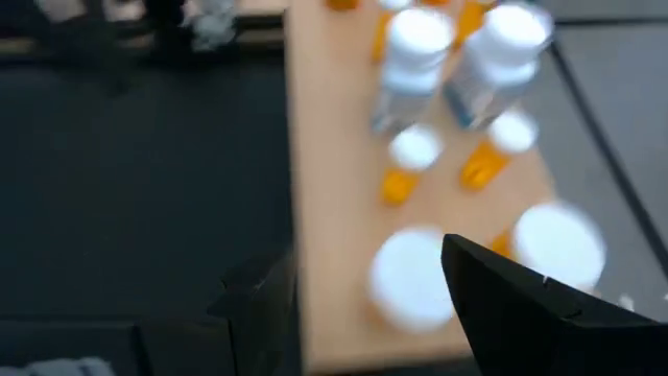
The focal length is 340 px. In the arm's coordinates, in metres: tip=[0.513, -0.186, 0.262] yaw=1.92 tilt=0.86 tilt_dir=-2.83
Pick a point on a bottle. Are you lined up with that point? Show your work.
Bottle: at (421, 26)
Going straight down, the gripper lands at: (343, 308)
Error right in the picture ≈ 0.043 m
Error up in the picture ≈ 0.154 m
Picture right, in the arm's axes = (cos(yaw), sin(yaw)) = (cos(1.92), sin(1.92)) = (-0.342, 0.940)
Picture up, in the arm's axes = (-sin(yaw), cos(yaw)) = (-0.940, -0.342)
Move = error right × picture right + error up × picture up = 0.043 × (-0.342, 0.940) + 0.154 × (-0.940, -0.342) = (-0.159, -0.012) m
Target = tip + move = (0.513, -0.186) + (-0.159, -0.012) = (0.354, -0.198) m
Distance to move = √((-0.159)² + (-0.012)²) = 0.159 m
Lined up (within 0.02 m)? 0.159 ≥ 0.02, so no
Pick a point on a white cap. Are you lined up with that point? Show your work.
White cap: at (557, 239)
Going straight down, the gripper lands at: (343, 308)
Error right in the picture ≈ 0.104 m
Error up in the picture ≈ 0.024 m
Picture right, in the arm's axes = (cos(yaw), sin(yaw)) = (cos(1.92), sin(1.92)) = (-0.342, 0.940)
Picture up, in the arm's axes = (-sin(yaw), cos(yaw)) = (-0.940, -0.342)
Move = error right × picture right + error up × picture up = 0.104 × (-0.342, 0.940) + 0.024 × (-0.940, -0.342) = (-0.058, 0.090) m
Target = tip + move = (0.513, -0.186) + (-0.058, 0.090) = (0.455, -0.096) m
Distance to move = √((-0.058)² + 0.090²) = 0.107 m
Lined up (within 0.02 m)? 0.107 ≥ 0.02, so no
